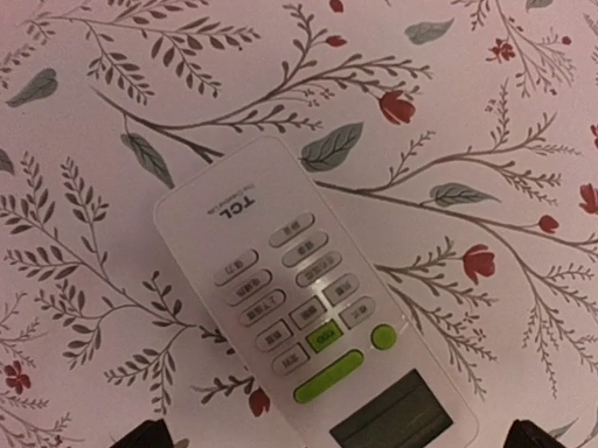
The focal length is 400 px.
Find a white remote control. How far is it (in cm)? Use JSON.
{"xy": [282, 278], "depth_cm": 13.1}
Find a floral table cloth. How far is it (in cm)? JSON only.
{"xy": [517, 169], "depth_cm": 16.6}
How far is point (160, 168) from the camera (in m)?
0.15
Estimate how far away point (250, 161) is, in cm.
13.6
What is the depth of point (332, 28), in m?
0.17
